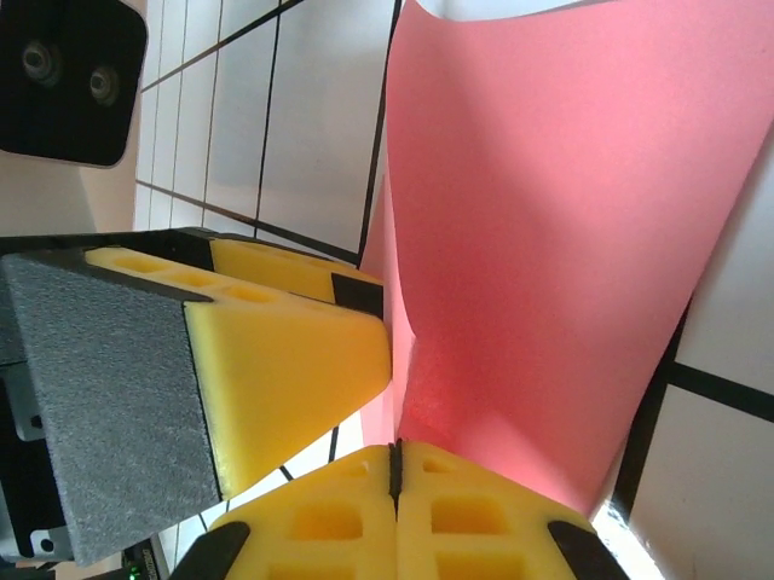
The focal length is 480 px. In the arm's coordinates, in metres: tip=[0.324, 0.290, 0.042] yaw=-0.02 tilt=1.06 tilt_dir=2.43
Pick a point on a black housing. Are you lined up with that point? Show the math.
Black housing: at (61, 73)
Going straight down, the gripper lands at: (497, 452)
Error right in the picture ~ -0.052 m
Error up in the picture ~ 0.090 m
Picture right, in the arm's axes = (cos(yaw), sin(yaw)) = (cos(-0.02), sin(-0.02)) = (1.000, -0.020)
Picture up, in the arm's axes = (-sin(yaw), cos(yaw)) = (0.020, 1.000)
Move = error right * picture right + error up * picture up = -0.052 * (1.000, -0.020) + 0.090 * (0.020, 1.000) = (-0.050, 0.091) m
New position = tip + move = (0.324, 0.290) + (-0.050, 0.091) = (0.274, 0.381) m
Distance to move = sqrt((-0.050)**2 + 0.091**2) = 0.104 m
Lined up (within 0.02 m)? 0.104 >= 0.02, so no
